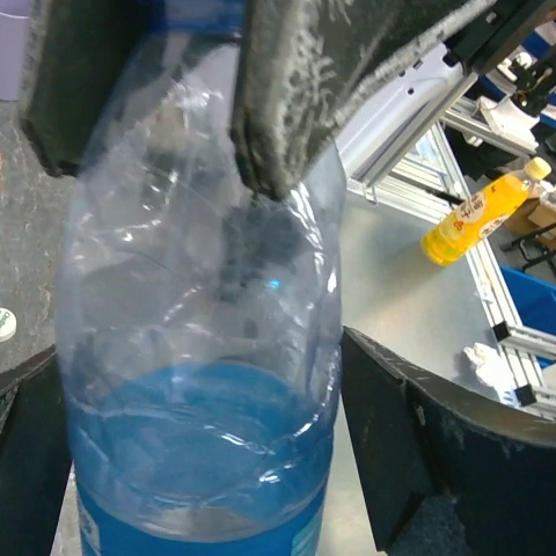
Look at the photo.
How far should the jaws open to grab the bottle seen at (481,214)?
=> Maybe 6.4 cm.
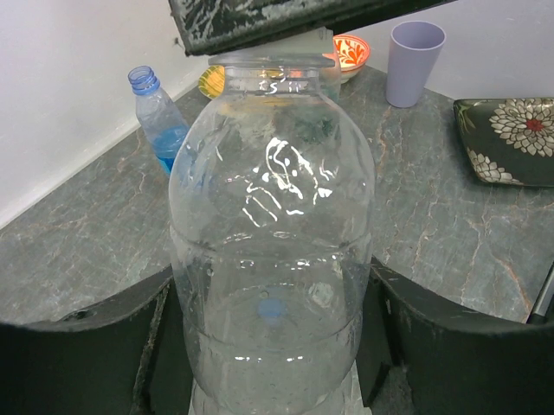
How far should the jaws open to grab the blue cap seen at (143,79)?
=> Maybe 2.9 cm.
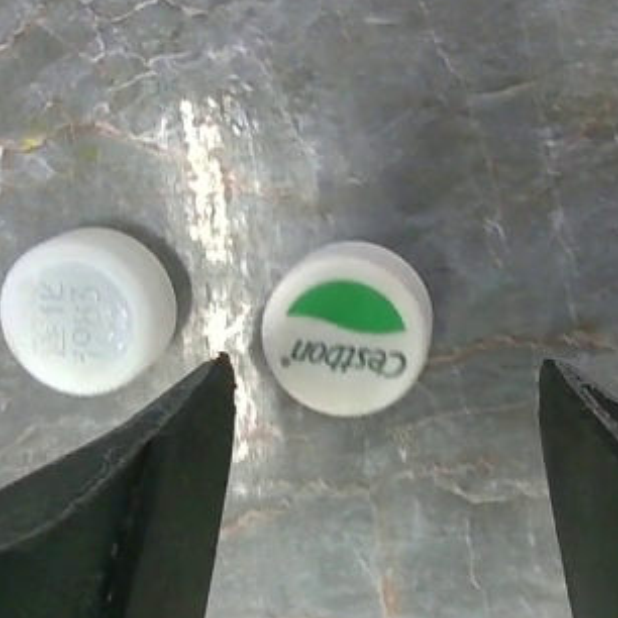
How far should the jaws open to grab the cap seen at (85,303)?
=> Maybe 3.4 cm.
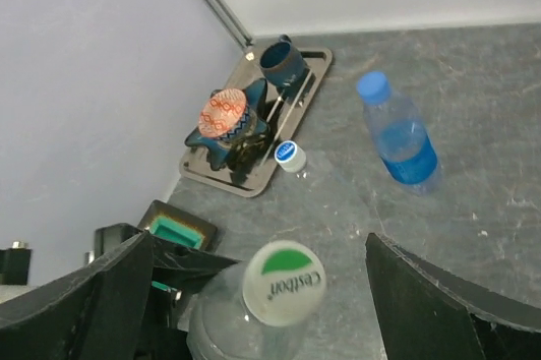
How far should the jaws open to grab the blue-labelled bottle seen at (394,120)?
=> Maybe 6.2 cm.
